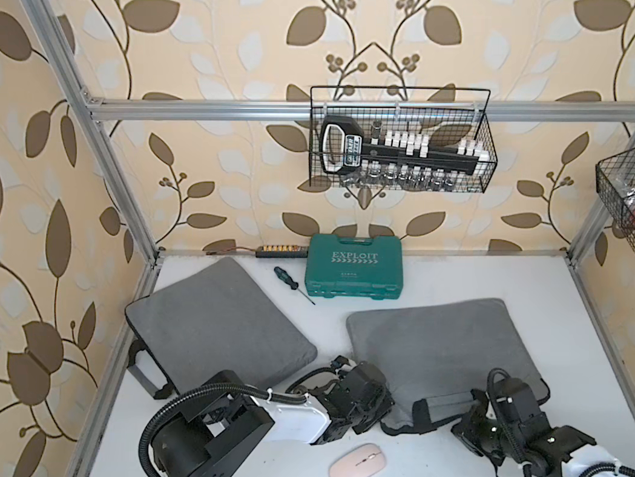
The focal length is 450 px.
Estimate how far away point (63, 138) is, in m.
0.895
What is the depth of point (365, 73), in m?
0.894
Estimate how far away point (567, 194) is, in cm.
112.1
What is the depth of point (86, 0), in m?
0.802
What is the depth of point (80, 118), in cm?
93.5
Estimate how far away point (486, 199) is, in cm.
113.3
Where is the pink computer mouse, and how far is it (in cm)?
(356, 463), 85.2 cm
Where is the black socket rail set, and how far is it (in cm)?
(341, 143), 86.0 cm
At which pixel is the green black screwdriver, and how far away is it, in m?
(279, 271), 1.175 m
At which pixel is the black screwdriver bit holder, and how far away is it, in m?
(264, 250), 1.224 m
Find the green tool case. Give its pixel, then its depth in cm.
(339, 266), 115.2 cm
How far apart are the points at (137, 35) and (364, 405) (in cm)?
81.3
